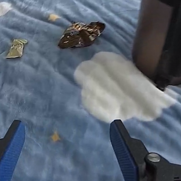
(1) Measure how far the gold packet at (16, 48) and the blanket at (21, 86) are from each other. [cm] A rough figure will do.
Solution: 10
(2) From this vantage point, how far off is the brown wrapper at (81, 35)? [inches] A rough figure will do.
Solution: 14
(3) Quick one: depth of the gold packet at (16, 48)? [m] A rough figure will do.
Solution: 0.38
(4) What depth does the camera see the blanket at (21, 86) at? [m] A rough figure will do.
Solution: 0.33
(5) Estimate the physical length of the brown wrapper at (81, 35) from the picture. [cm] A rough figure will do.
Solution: 8
